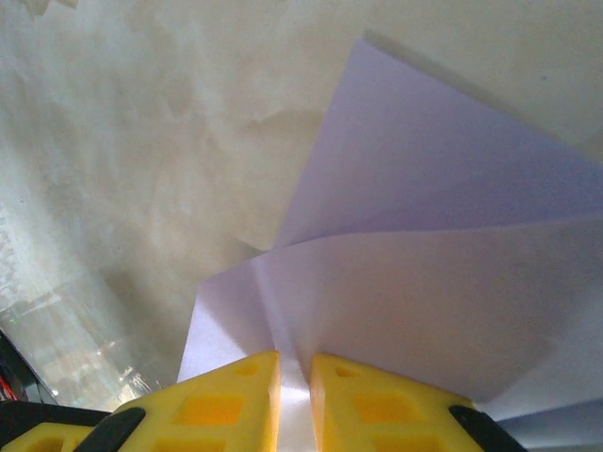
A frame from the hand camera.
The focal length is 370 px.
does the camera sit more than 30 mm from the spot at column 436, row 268 yes
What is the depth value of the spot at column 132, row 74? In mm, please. Close to 105 mm.
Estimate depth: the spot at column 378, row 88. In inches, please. Its depth is about 2.5 in.
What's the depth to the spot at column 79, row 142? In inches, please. It's 5.5 in away.
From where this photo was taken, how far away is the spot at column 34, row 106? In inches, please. 6.2 in or so.
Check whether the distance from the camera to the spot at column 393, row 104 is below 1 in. no
